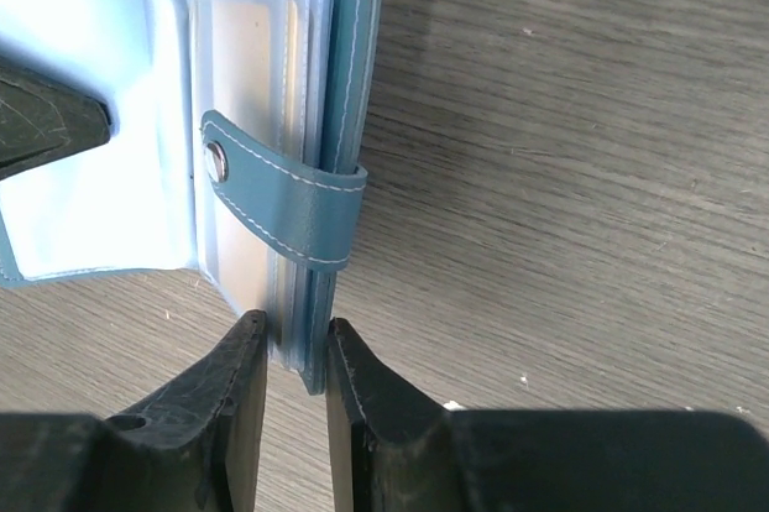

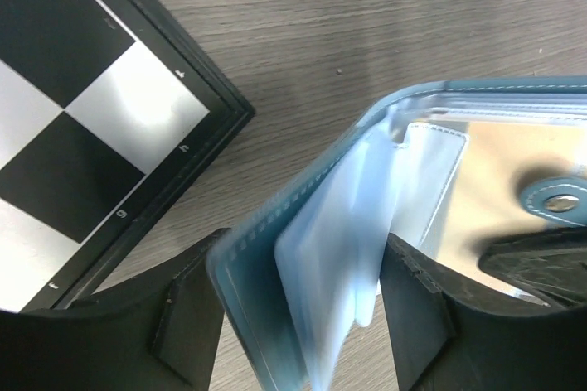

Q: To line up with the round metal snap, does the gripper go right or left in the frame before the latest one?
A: left
